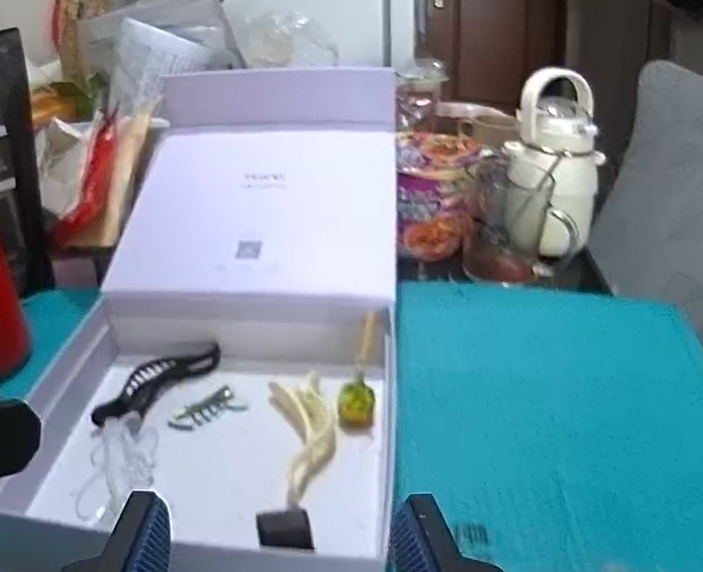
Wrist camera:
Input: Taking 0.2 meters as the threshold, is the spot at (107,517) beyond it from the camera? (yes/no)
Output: yes
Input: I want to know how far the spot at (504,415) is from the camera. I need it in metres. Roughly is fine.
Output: approx. 0.42 meters
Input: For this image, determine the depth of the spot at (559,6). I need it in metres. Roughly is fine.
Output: approx. 3.57 meters
